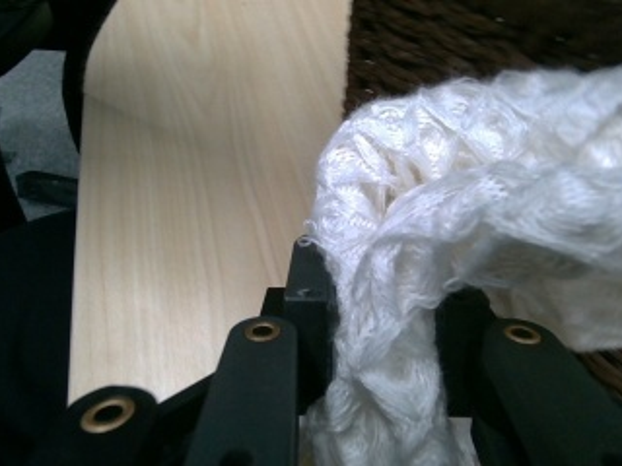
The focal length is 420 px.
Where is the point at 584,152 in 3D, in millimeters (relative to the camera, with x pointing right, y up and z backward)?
(45, 13, -67)

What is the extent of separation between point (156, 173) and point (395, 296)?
0.17 meters

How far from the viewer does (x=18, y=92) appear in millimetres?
1184

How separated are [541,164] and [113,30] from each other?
0.31m

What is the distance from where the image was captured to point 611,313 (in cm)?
6.9

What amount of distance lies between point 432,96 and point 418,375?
5.6 cm

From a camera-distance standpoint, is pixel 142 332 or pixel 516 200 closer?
pixel 516 200

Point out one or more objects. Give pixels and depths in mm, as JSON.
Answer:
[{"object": "white knit cloth", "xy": [498, 212], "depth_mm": 65}]

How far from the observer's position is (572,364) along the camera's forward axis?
0.198ft

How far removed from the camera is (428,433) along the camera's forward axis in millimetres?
75

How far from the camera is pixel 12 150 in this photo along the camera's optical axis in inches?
41.68

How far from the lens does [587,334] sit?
2.87 inches

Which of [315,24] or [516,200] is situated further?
[315,24]

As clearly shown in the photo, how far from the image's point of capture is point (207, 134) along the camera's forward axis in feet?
0.77

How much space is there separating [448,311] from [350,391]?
0.077 feet

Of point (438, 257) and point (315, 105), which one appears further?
point (315, 105)

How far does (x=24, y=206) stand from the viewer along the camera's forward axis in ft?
3.15

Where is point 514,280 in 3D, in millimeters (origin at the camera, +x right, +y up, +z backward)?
(35, -8, -72)
